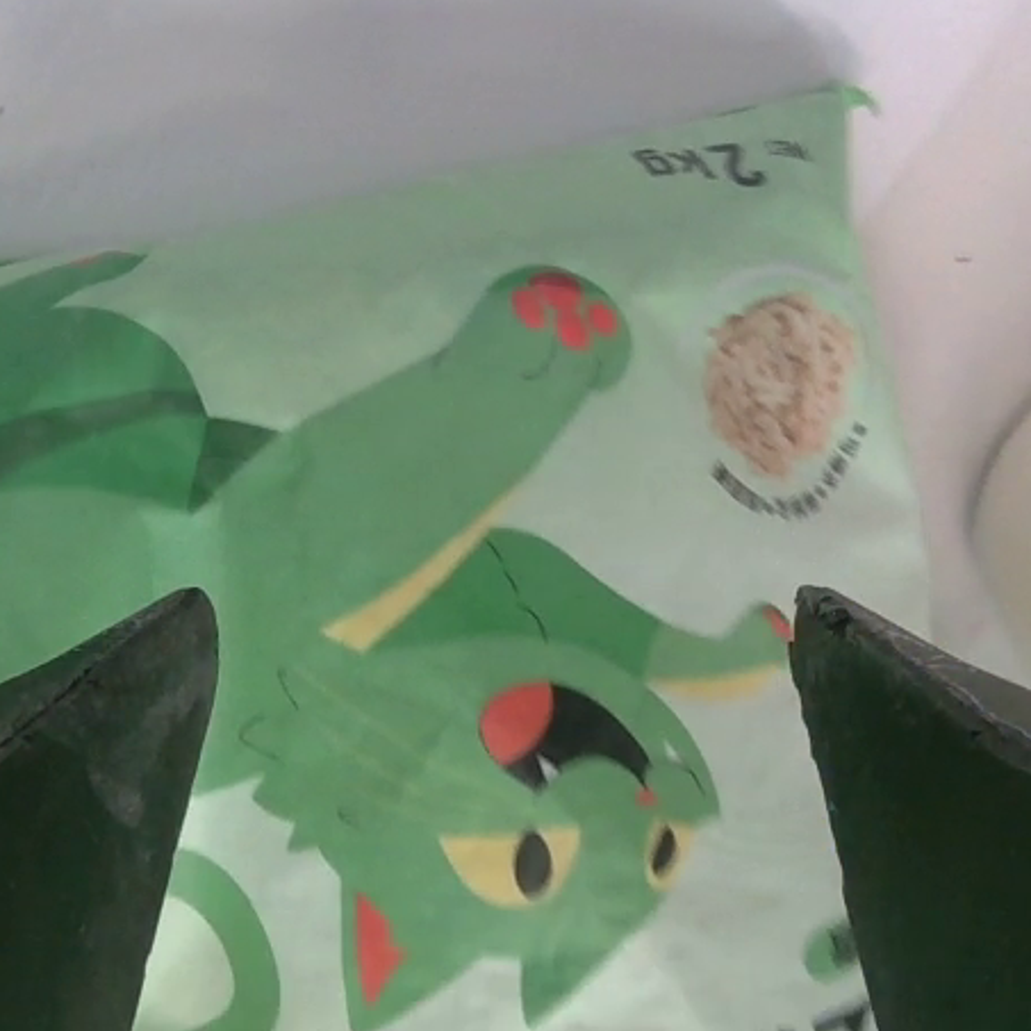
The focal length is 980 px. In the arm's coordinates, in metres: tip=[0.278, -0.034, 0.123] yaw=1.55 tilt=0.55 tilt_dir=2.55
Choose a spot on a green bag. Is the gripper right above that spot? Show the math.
Green bag: pixel (469, 413)
Where the gripper would land: (459, 544)
Error right in the picture: about 0.006 m
Error up in the picture: about 0.020 m
Picture right, in the arm's axes = (cos(yaw), sin(yaw)) = (cos(1.55), sin(1.55)) = (0.021, 1.000)
Picture up, in the arm's axes = (-sin(yaw), cos(yaw)) = (-1.000, 0.021)
Move = error right * picture right + error up * picture up = 0.006 * (0.021, 1.000) + 0.020 * (-1.000, 0.021) = (-0.020, 0.006) m
New position = tip + move = (0.278, -0.034) + (-0.020, 0.006) = (0.258, -0.028) m
Distance to move = sqrt((-0.020)^2 + 0.006^2) = 0.021 m
Lined up (within 0.02 m)? 0.021 >= 0.02, so no
